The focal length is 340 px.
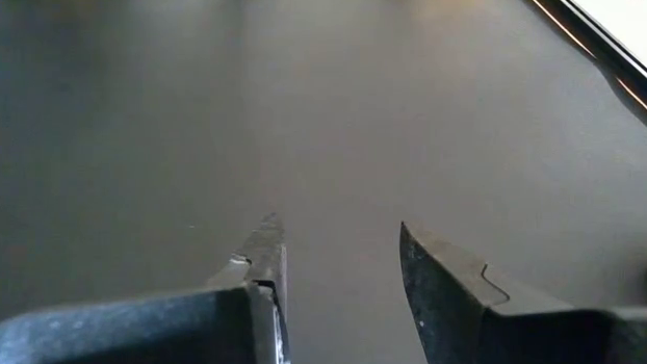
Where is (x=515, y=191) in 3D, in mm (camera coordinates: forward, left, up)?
(317, -183, -9)

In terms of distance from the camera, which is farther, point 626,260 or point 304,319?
point 626,260

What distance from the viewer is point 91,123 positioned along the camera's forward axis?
337mm

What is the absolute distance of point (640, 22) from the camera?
0.438m

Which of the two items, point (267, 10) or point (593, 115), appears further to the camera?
point (267, 10)

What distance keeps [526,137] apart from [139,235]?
0.385 metres

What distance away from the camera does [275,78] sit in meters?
0.378

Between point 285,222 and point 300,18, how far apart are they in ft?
0.936

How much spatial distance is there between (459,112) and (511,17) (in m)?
0.209

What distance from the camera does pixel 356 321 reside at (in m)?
0.253

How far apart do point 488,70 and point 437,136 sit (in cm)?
13.1

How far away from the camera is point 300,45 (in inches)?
16.08

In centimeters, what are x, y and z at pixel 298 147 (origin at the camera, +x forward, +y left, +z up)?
(33.3, 2.5, 3.4)

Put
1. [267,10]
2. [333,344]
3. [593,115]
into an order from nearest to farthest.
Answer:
[333,344]
[593,115]
[267,10]

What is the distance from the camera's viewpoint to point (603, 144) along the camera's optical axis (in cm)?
35.2

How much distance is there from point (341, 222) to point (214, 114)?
174 millimetres

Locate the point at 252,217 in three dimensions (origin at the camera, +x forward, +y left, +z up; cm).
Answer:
(29.3, 6.2, -3.1)

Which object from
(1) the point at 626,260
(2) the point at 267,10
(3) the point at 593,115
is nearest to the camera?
(1) the point at 626,260

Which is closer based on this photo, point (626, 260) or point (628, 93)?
point (626, 260)

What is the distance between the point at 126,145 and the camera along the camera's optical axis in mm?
325

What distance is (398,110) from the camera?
363 mm

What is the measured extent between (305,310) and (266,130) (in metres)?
0.178

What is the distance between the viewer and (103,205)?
293 millimetres
